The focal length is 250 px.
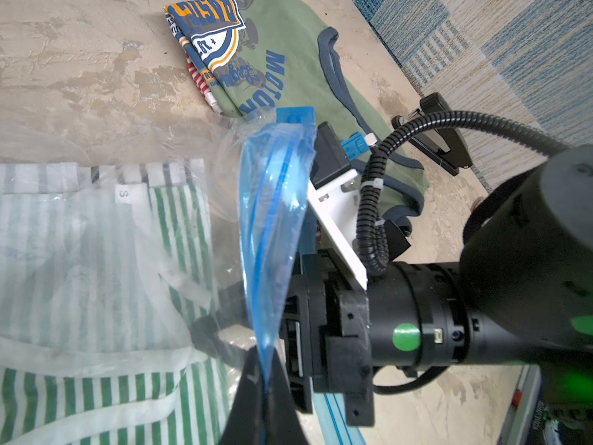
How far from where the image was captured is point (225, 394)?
0.18 meters

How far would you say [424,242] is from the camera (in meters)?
0.38

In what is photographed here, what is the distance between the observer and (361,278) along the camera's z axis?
0.462 ft

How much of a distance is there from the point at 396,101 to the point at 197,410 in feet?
1.72

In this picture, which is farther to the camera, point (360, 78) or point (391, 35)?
point (391, 35)

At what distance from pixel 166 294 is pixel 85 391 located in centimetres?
6.9

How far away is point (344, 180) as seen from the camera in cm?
14.9

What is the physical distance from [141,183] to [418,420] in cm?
34.3

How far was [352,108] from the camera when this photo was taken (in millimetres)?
339

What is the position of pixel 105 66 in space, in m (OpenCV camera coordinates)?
(-0.194, -0.149, 0.225)

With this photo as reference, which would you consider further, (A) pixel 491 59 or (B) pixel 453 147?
(A) pixel 491 59

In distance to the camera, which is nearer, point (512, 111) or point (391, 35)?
point (512, 111)

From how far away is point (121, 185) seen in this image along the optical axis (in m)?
0.19

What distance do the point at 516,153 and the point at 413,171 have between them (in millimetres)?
308

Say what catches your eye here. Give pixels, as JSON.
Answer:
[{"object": "stiffer blue zip strip", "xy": [277, 200]}]

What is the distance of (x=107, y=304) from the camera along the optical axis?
15.7cm

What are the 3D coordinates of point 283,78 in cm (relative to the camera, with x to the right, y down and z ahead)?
(-1.8, -16.8, 30.5)

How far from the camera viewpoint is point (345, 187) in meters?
0.16
